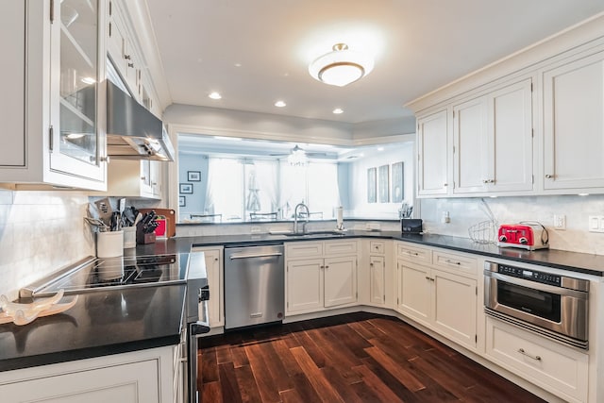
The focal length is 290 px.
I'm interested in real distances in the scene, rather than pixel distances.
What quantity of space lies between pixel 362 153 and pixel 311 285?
12.5 ft

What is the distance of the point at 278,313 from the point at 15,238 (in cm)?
235

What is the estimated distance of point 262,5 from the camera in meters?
1.65

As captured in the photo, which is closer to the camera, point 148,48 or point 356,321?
point 148,48

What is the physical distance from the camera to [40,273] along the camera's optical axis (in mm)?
1324

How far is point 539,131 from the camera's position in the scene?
214cm

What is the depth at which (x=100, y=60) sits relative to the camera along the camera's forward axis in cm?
120

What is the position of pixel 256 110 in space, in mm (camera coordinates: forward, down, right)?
(3492, -1083, -547)

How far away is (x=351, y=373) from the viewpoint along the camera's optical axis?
2201mm

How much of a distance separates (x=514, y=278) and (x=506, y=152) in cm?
103

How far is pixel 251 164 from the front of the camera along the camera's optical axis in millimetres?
6559

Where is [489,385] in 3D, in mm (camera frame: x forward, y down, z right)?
(2049, 1290, 1313)

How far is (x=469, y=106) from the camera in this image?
267 cm

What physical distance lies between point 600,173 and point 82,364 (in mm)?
2739

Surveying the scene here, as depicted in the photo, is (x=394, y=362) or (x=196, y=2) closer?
(x=196, y=2)

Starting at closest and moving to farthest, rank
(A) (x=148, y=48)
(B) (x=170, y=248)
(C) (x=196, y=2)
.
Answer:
(C) (x=196, y=2) < (A) (x=148, y=48) < (B) (x=170, y=248)

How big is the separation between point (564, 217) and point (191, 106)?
3.62 m

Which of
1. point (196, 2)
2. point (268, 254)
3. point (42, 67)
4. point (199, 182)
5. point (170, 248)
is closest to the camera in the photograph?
point (42, 67)

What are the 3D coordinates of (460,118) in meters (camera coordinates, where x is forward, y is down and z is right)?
(2.77, -0.79, 1.50)

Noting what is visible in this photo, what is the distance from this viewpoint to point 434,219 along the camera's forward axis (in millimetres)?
3424

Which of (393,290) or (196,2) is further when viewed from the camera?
(393,290)

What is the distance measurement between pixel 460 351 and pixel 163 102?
144 inches

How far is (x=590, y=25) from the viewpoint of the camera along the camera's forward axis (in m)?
1.82
